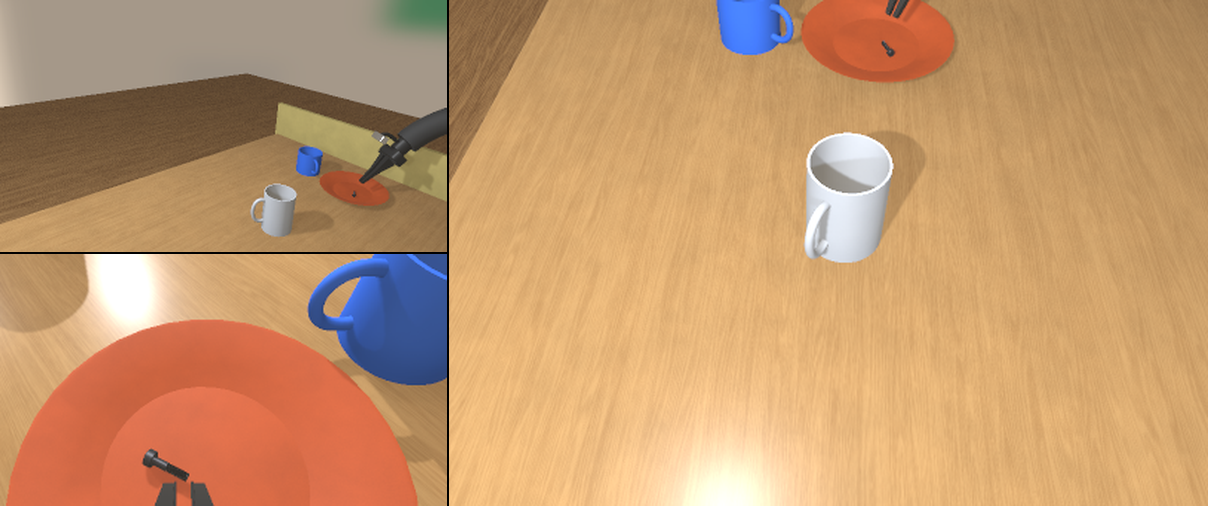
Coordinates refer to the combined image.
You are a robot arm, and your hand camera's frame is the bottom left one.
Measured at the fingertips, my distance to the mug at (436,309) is 0.167 m.
